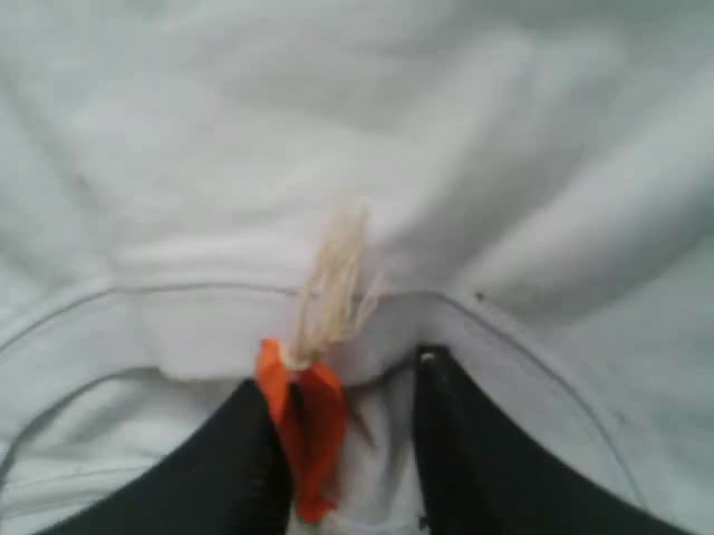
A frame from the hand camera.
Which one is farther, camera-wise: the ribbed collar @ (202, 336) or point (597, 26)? the ribbed collar @ (202, 336)
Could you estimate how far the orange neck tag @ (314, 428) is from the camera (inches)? ~4.5 inches
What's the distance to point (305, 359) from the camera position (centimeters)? ~11.0 centimeters
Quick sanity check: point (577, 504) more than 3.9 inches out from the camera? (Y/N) N
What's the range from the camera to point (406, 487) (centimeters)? ~12.4 centimeters
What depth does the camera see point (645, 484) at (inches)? ~4.4 inches
